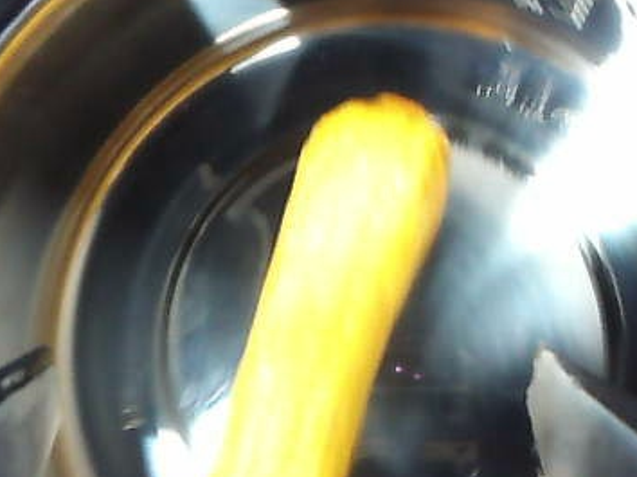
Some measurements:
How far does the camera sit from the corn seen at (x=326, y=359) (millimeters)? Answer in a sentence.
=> The range from the camera to the corn seen at (x=326, y=359) is 192 mm.
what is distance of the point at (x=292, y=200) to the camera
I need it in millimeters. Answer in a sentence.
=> The point at (x=292, y=200) has a depth from the camera of 208 mm.
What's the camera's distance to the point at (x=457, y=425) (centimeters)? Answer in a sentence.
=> From the viewpoint of this photo, the point at (x=457, y=425) is 24.6 cm away.
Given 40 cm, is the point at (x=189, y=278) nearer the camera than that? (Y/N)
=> Y.
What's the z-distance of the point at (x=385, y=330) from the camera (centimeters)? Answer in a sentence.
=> In camera coordinates, the point at (x=385, y=330) has a depth of 20.1 cm.
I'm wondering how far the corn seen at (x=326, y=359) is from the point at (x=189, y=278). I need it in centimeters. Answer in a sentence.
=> A straight line from the point at (x=189, y=278) to the corn seen at (x=326, y=359) would be 7.7 cm long.
